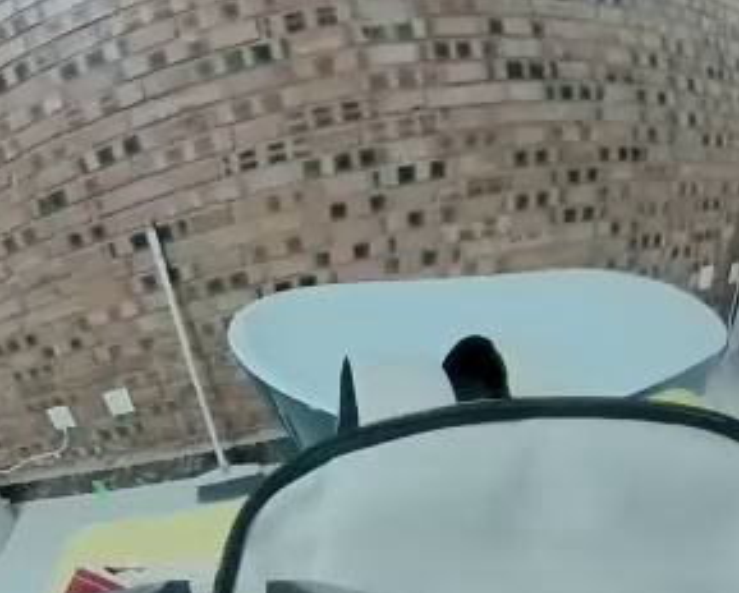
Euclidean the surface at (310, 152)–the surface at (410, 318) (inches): 19.7
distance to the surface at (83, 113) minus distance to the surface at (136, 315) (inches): -7.6
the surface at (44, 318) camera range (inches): 34.5
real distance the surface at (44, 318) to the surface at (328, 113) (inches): 38.7
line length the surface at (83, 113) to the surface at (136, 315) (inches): 22.4
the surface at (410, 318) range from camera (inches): 43.2
